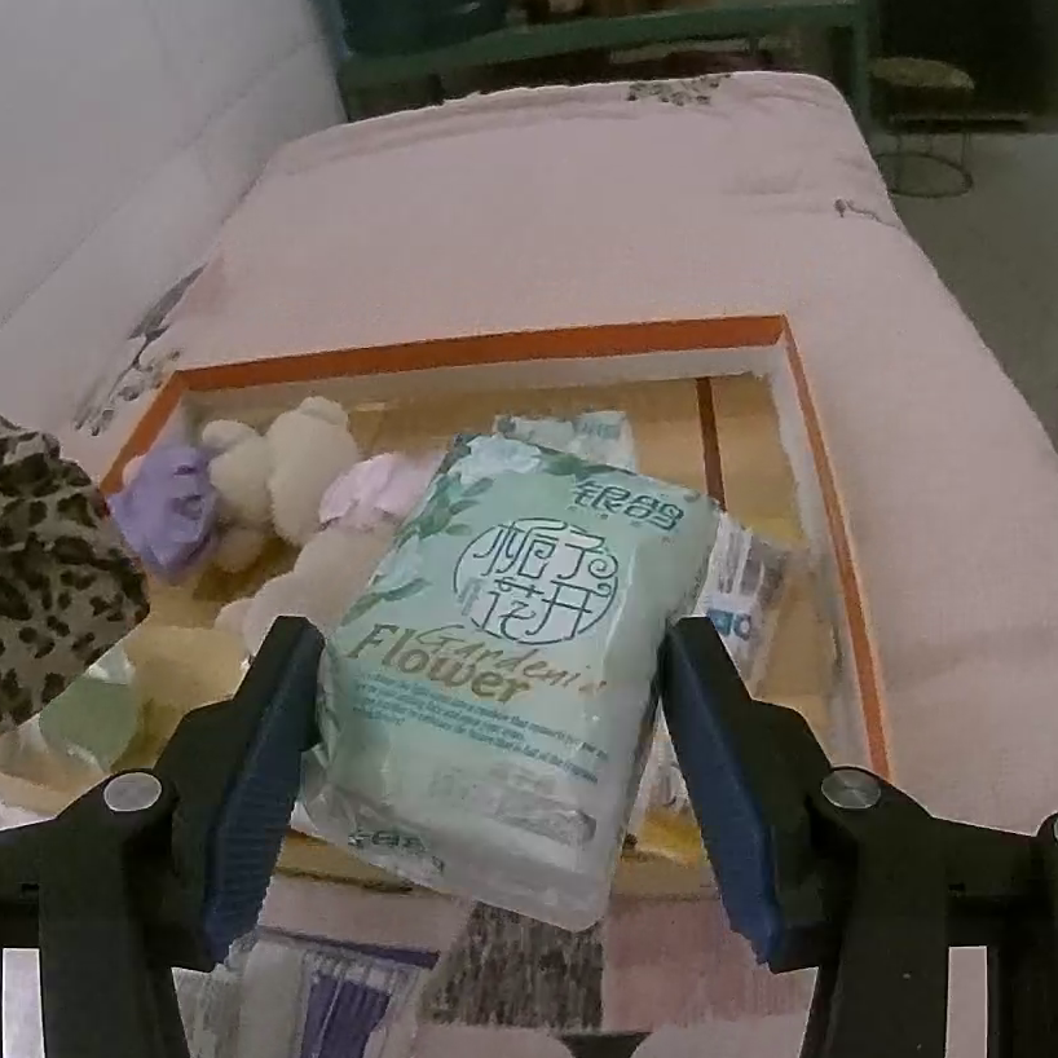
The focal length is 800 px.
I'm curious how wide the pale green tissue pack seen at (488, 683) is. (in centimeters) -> 4.8 cm.
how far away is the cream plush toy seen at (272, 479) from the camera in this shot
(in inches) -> 11.6 in.
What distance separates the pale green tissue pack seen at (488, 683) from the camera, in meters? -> 0.106 m.
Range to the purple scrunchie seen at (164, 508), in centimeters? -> 28.6 cm.
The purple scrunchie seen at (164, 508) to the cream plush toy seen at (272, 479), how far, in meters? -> 0.044 m.
